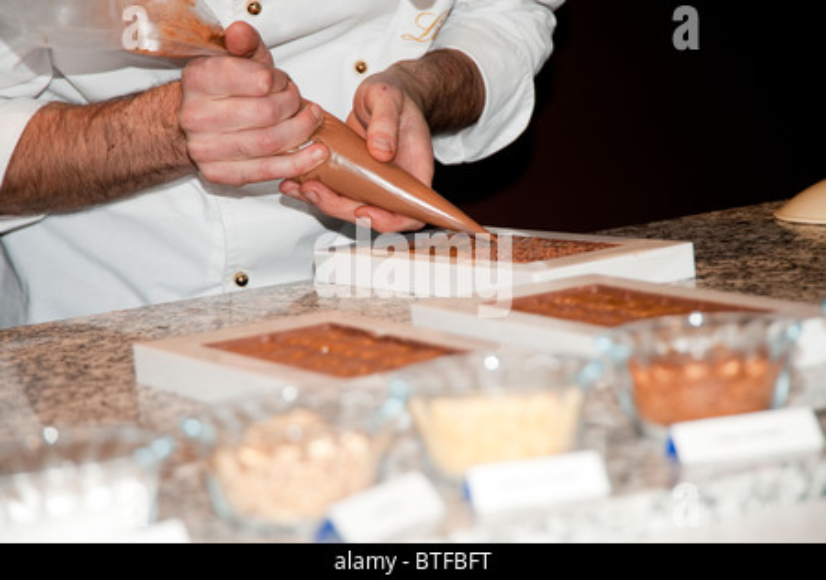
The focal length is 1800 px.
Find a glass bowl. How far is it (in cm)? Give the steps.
Position in the image: (294, 454)
Edge pixels: (208, 479), (401, 413)
Size in pixels = √((401 − 208)² + (479 − 413)²) = 204 px
Actual size ≈ 9.8 cm
Distance from the camera = focal length × actual size ÷ size in pixels = 1800 × 9.8 ÷ 204 = 86.5 cm
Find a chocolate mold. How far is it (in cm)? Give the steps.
Position in the image: (489, 261)
Edge pixels: (316, 265), (691, 257)
Size in pixels = √((691 − 316)² + (265 − 257)²) = 375 px
Actual size ≈ 27.3 cm
Distance from the camera = focal length × actual size ÷ size in pixels = 1800 × 27.3 ÷ 375 = 131.0 cm
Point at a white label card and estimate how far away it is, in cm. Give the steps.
Position in the image: (536, 483)
Edge pixels: (468, 492), (606, 474)
Size in pixels = √((606 − 468)² + (492 − 474)²) = 139 px
Actual size ≈ 6.8 cm
Distance from the camera = focal length × actual size ÷ size in pixels = 1800 × 6.8 ÷ 139 = 88.1 cm
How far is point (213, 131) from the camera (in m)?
1.343
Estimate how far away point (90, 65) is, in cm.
153.0
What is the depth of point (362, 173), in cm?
130.4
